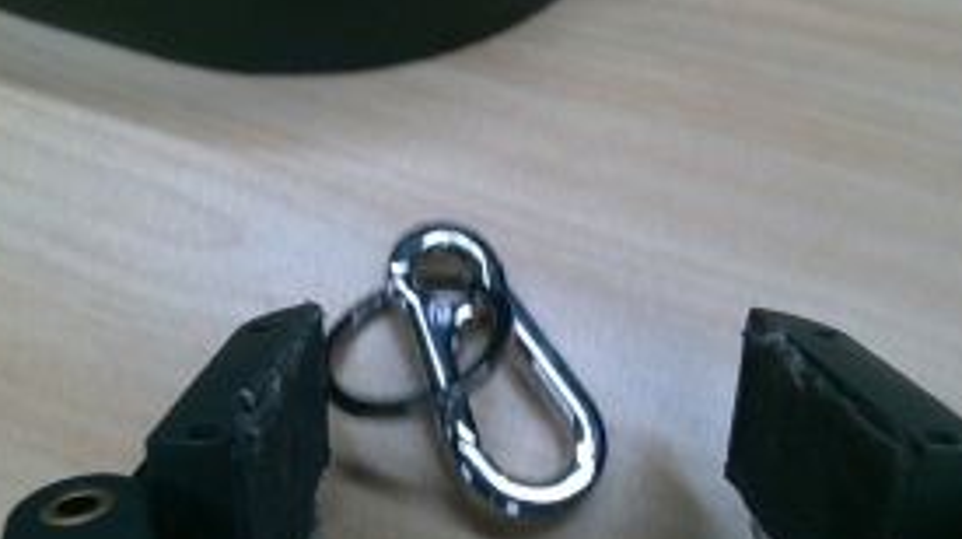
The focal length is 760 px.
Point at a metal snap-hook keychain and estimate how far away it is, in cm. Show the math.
Position in the image: (439, 302)
Opposite edges: (375, 296), (600, 469)
Size in the image = sqrt((600 - 375)**2 + (469 - 296)**2) = 284 px
Real size ~ 4.4 cm
Depth = focal length * real size / size in the image = 760 * 4.4 / 284 = 11.8 cm
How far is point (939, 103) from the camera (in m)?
0.149
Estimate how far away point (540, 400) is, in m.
0.117
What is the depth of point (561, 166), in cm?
13.6
